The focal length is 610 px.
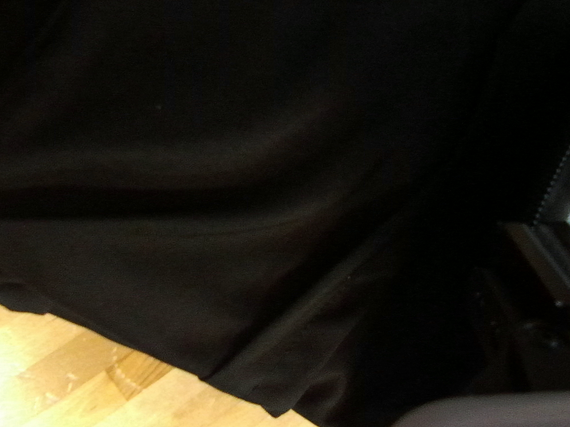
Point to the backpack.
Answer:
(199, 133)

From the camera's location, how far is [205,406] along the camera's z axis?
14.80 inches

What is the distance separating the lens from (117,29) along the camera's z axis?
0.224m

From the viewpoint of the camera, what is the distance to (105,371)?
0.326m

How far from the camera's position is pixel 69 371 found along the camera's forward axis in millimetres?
314

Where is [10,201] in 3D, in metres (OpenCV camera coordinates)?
(-0.098, -0.004, 0.215)

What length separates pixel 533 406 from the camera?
79mm

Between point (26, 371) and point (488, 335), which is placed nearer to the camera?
point (488, 335)

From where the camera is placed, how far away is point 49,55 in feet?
0.708

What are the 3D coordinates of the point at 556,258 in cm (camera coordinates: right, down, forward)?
(6.1, 1.0, 13.6)

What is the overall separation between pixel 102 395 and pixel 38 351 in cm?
4.8

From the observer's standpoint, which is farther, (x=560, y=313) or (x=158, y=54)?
(x=158, y=54)

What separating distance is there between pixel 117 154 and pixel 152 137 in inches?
0.57

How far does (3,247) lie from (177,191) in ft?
0.212

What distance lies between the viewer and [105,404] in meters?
0.333

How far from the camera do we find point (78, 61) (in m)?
0.219

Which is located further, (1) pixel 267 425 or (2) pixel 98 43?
(1) pixel 267 425
